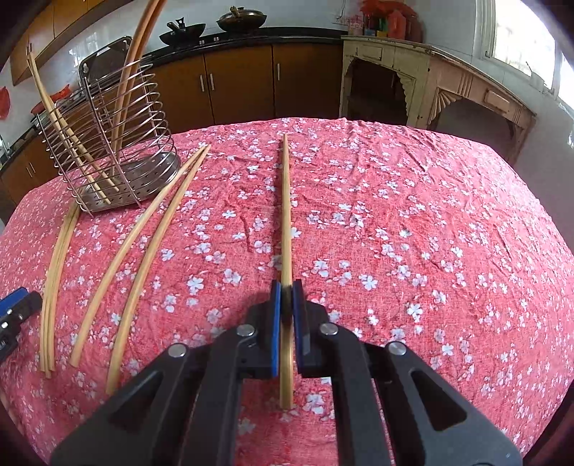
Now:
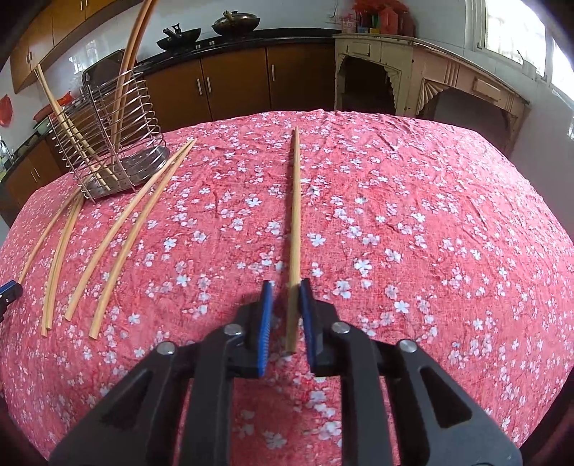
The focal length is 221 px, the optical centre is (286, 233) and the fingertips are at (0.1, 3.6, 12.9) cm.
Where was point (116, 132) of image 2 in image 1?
[117, 135]
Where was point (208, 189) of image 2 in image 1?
[234, 211]
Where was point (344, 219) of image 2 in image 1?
[392, 257]
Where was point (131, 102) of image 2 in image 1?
[137, 100]
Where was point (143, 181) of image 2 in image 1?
[150, 195]
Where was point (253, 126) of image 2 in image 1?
[274, 134]
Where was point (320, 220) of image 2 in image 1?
[369, 259]
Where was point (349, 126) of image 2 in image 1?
[376, 140]
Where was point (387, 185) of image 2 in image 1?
[425, 215]
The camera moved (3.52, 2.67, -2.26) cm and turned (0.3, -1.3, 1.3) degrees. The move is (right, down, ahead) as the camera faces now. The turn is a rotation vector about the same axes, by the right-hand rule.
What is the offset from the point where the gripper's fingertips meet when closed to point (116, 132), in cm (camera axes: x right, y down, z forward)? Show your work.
In image 1: (117, 135)
Lens distortion: too large to triangulate
Depth by eye ≈ 17.2 cm
Right of the camera ≈ -19.0 cm
Down from the camera ≈ -11.3 cm
From the fingertips = (right, down, depth) - fingertips = (-19.0, -11.3, 17.2) - (0.1, 3.6, 12.9) = (-19.1, -14.9, 4.3) cm
Between the fingers? no
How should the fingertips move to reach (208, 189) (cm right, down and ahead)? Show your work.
In image 1: (234, 211)
Lens distortion: too large to triangulate
Depth by eye ≈ 19.7 cm
Right of the camera ≈ -7.3 cm
Down from the camera ≈ -4.2 cm
From the fingertips = (right, down, depth) - fingertips = (-7.3, -4.2, 19.7) - (0.1, 3.6, 12.9) = (-7.4, -7.8, 6.8) cm
Between the fingers? no
